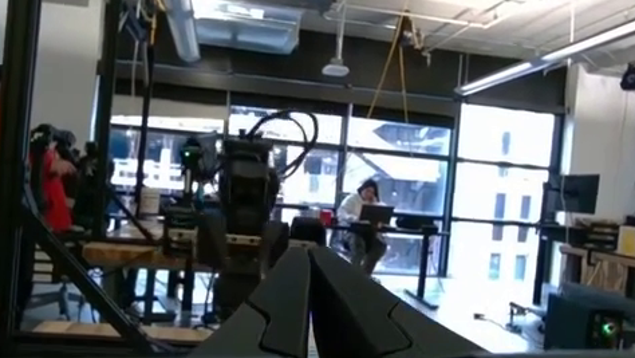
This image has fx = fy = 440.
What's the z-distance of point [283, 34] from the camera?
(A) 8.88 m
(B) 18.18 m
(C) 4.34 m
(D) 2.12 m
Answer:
(C) 4.34 m
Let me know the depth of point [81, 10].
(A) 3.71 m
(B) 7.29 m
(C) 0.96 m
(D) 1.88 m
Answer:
(A) 3.71 m
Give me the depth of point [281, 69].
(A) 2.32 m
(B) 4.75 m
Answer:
(B) 4.75 m
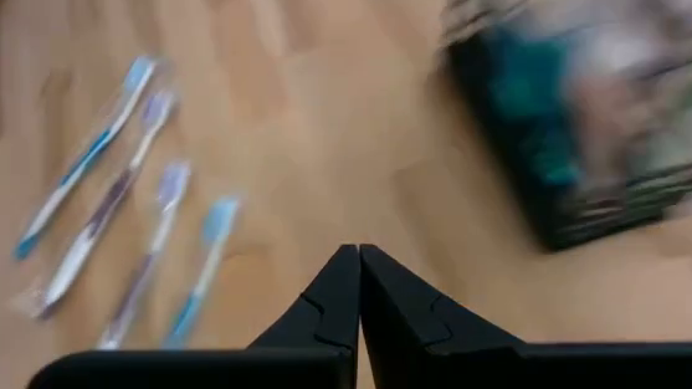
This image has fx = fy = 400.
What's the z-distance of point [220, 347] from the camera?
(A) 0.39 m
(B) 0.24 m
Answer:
(B) 0.24 m
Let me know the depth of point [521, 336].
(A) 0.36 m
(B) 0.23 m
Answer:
(B) 0.23 m
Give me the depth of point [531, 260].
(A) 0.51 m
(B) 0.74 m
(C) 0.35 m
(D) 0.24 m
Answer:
(D) 0.24 m
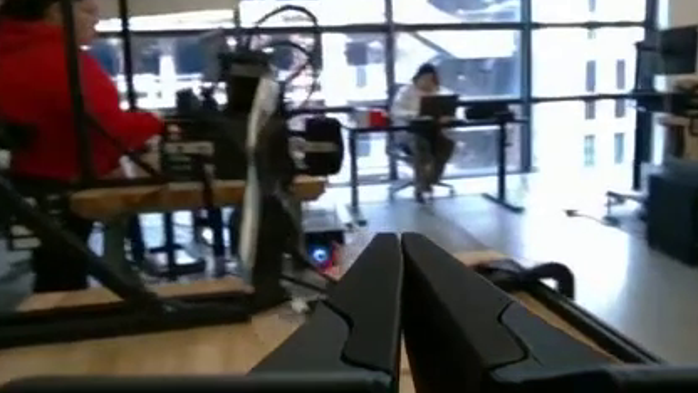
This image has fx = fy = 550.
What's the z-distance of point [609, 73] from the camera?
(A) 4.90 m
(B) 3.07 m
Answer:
(A) 4.90 m
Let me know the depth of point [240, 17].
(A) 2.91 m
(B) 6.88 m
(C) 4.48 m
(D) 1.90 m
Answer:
(C) 4.48 m
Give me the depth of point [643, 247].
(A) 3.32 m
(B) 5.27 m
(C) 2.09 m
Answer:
(A) 3.32 m
